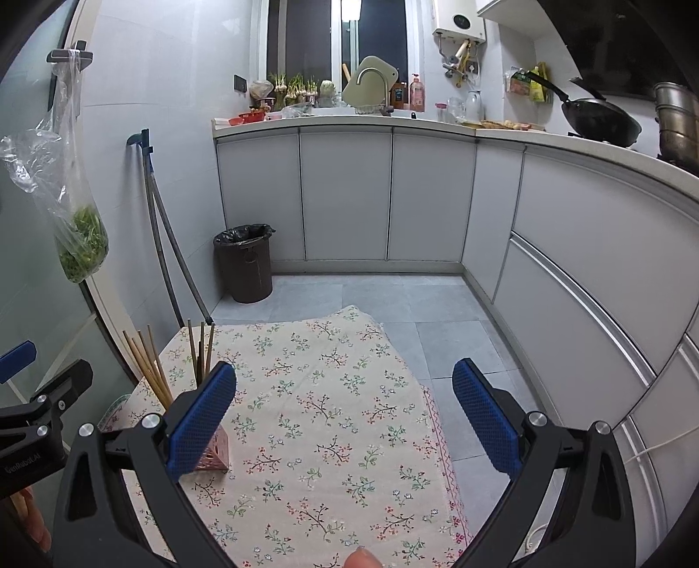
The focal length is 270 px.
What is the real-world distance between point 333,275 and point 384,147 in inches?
26.94

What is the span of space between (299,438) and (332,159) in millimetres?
1068

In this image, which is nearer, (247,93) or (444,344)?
(444,344)

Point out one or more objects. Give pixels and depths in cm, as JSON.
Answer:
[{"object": "basket", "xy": [213, 455], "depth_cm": 29.6}, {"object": "cloth", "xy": [340, 415], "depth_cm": 42.4}, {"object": "chopsticks", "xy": [148, 362], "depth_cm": 30.9}]

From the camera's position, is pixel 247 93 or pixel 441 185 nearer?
pixel 441 185

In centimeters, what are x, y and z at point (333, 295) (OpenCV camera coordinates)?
(-4.8, 3.1, 124.1)

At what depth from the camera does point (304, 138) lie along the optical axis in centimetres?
103.0

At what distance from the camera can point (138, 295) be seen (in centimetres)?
62.6

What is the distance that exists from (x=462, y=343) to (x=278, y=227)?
972 millimetres

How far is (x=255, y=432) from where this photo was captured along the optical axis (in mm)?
391

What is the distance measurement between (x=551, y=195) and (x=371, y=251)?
87.9 cm

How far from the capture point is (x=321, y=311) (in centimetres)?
113.3

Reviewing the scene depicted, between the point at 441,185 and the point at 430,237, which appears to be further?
the point at 430,237

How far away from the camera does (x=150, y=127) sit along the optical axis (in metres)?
0.56

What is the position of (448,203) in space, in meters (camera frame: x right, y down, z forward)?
(0.496, -0.407, 1.171)

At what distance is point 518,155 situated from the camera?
28.10 inches

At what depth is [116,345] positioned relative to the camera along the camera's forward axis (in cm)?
41.6

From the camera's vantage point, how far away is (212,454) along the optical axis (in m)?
0.29
